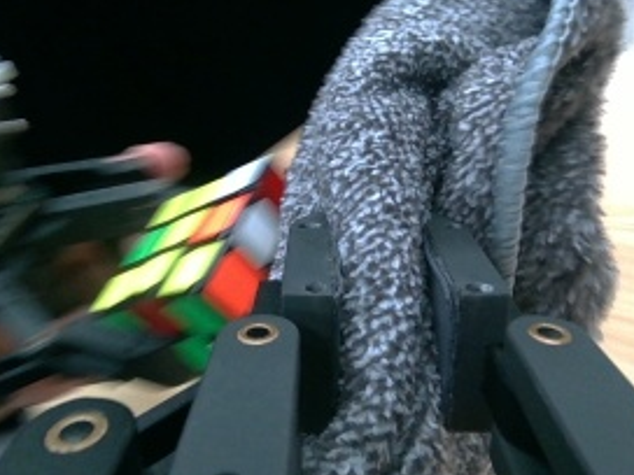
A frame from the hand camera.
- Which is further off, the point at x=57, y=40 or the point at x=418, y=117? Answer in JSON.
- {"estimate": "point at x=57, y=40"}
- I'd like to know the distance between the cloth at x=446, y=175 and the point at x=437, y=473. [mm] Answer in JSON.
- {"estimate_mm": 52}
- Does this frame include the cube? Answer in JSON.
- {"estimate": true}
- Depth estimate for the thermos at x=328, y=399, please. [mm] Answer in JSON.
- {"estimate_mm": null}
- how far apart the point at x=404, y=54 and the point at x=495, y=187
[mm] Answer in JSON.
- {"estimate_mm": 30}
